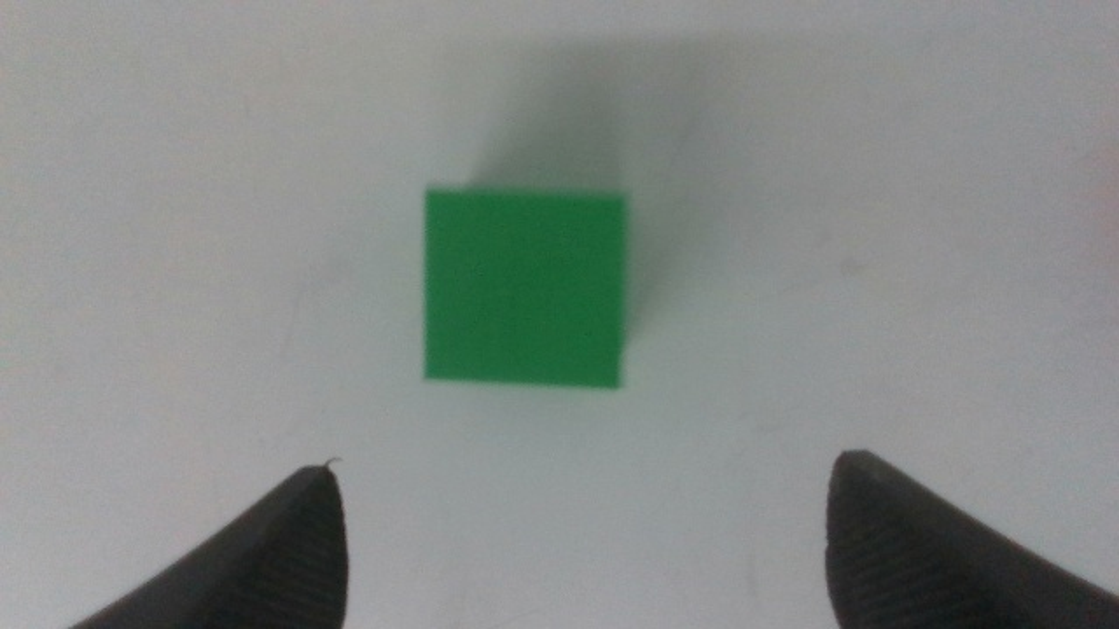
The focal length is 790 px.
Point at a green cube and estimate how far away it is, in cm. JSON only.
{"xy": [527, 247], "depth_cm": 18.7}
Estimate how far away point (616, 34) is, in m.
0.230
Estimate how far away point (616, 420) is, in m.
0.245
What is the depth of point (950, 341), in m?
0.236
